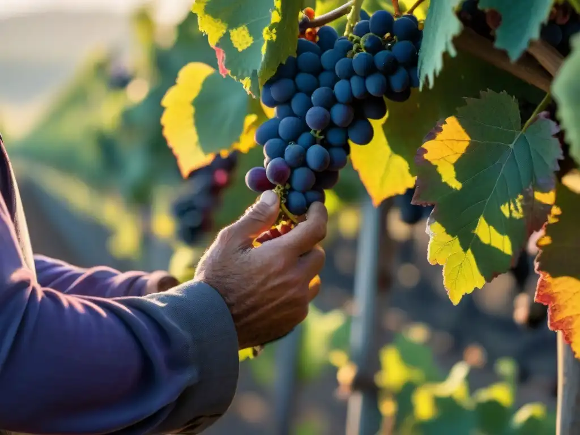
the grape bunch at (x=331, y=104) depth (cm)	77.7
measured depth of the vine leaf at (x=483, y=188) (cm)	71.1
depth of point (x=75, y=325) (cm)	72.8
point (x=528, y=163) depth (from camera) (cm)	69.6
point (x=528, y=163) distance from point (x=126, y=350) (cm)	32.2
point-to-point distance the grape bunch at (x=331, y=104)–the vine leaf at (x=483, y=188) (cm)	14.2
